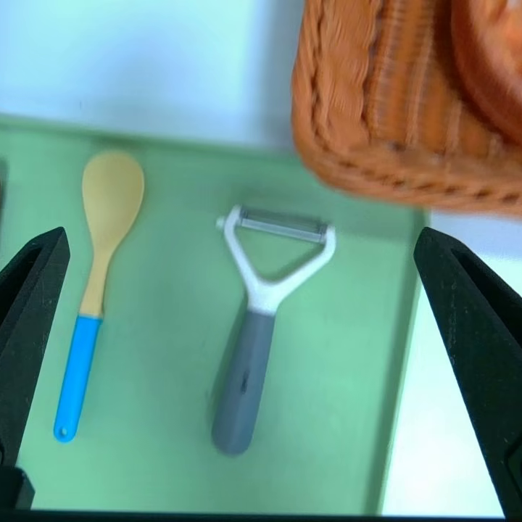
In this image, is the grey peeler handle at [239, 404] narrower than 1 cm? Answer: no
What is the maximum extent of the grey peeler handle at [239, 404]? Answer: I make the grey peeler handle at [239, 404] about 8.3 cm.
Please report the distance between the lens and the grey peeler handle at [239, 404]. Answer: It's 27.1 cm away.
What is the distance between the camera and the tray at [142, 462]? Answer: 29.3 cm.
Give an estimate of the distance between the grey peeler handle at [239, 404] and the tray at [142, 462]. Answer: About 7.6 cm apart.
